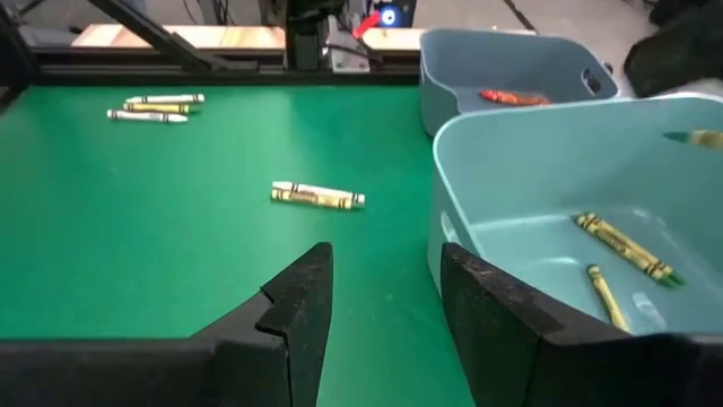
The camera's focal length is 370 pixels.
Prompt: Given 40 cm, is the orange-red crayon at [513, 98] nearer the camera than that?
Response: No.

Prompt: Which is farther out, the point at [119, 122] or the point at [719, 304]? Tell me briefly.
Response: It would be the point at [119, 122].

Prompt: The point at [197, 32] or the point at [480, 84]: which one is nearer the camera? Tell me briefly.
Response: The closer one is the point at [480, 84].

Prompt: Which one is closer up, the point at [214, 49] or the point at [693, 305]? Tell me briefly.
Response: Looks like the point at [693, 305].

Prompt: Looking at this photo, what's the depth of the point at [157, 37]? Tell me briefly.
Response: Maybe 45.3 cm.

